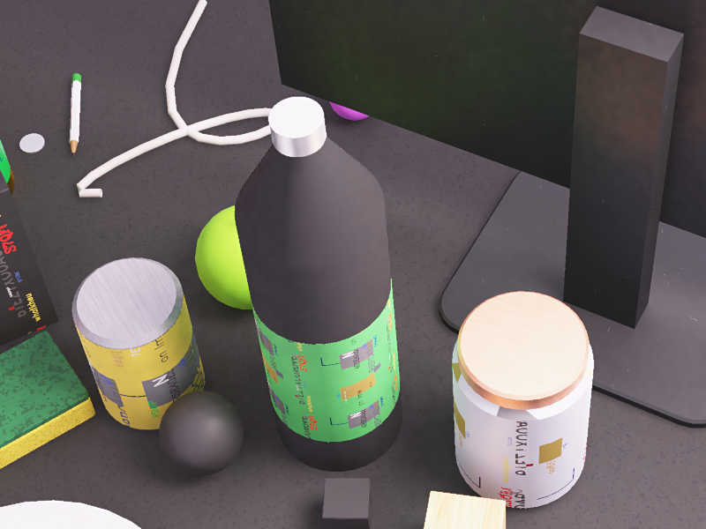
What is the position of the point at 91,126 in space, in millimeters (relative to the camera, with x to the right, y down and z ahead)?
(-212, -112, 1305)

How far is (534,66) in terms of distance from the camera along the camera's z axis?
102.4 cm

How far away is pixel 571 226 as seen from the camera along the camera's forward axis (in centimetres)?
108.5

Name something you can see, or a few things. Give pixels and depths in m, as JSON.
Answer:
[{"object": "pencil", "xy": [75, 112], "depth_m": 1.306}, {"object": "coin", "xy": [32, 143], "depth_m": 1.296}]

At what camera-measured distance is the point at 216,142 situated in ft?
4.20

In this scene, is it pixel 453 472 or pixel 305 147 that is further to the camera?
pixel 453 472

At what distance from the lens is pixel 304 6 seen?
3.597 ft

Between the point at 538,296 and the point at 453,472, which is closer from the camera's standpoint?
the point at 538,296

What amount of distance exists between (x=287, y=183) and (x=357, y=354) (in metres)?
0.15

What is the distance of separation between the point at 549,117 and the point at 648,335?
0.18 metres

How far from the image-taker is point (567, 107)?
103.8 cm

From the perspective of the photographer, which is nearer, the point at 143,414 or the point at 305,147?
the point at 305,147

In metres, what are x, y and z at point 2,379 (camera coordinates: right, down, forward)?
(-0.246, 0.081, 1.127)

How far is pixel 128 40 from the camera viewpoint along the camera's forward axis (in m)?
1.36

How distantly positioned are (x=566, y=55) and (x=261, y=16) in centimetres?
43.0

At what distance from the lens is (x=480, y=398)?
0.98 meters

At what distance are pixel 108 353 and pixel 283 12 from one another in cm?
26.5

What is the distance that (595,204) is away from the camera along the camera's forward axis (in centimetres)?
105.5
